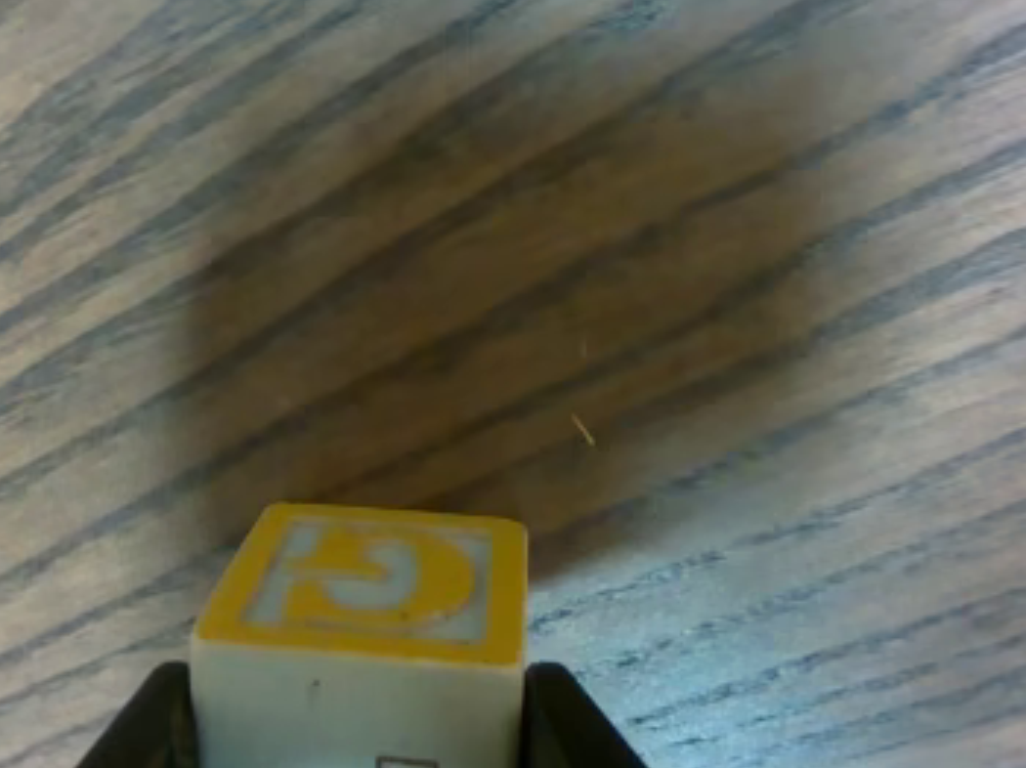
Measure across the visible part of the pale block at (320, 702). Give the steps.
Real span ≈ 2.8 cm
Opposite edges: (195, 697), (517, 712)
Apparent span = √((517 - 195)² + (712 - 697)²) = 322 px
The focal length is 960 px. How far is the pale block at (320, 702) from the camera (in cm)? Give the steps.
Depth = focal length · real span / apparent span = 960 · 2.8 / 322 = 8.3 cm
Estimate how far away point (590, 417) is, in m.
0.10
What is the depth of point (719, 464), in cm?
10.2
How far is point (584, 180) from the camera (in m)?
0.10
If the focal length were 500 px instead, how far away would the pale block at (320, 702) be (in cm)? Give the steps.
Depth = focal length · real span / apparent span = 500 · 2.8 / 322 = 4.3 cm
